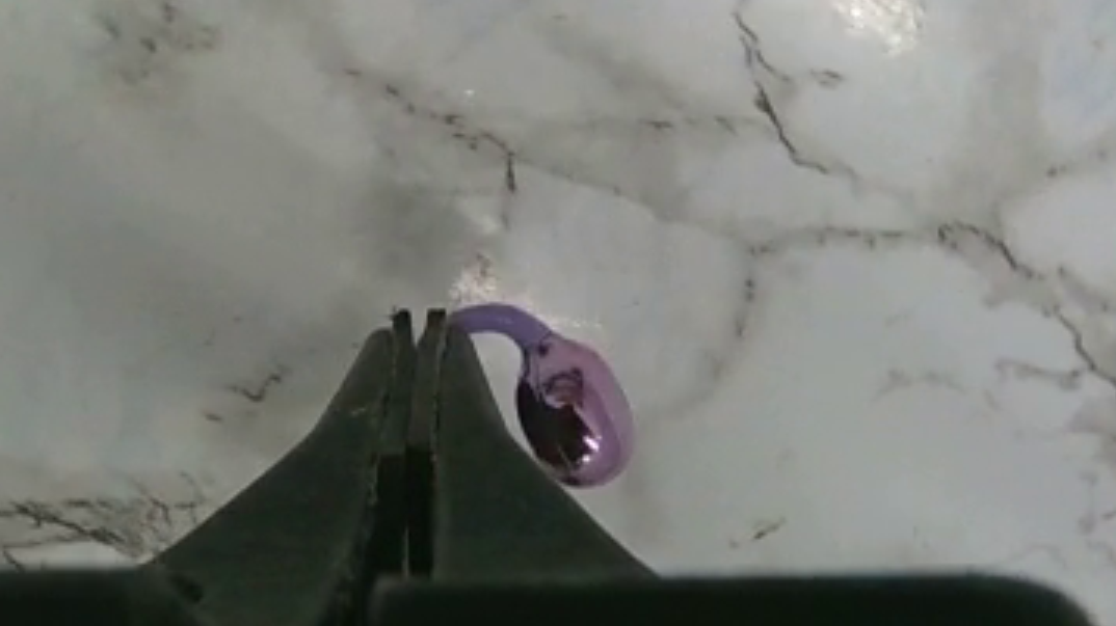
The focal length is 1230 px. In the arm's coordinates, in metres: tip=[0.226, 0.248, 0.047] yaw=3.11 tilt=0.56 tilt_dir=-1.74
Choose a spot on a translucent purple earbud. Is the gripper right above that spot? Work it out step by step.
Translucent purple earbud: pixel (568, 406)
Spot straight below the gripper: (411, 257)
Gap right in the picture ≈ 0.023 m
Gap up in the picture ≈ -0.023 m
Picture right, in the arm's axes = (cos(yaw), sin(yaw)) = (cos(3.11), sin(3.11)) = (-1.000, 0.032)
Picture up, in the arm's axes = (-sin(yaw), cos(yaw)) = (-0.032, -1.000)
Move = gap right · picture right + gap up · picture up = 0.023 · (-1.000, 0.032) + (-0.023) · (-0.032, -1.000) = (-0.022, 0.024) m
New position = tip + move = (0.226, 0.248) + (-0.022, 0.024) = (0.204, 0.272) m
Length of the move = √((-0.022)² + 0.024²) = 0.033 m
Lined up (within 0.02 m)? 0.033 ≥ 0.02, so no
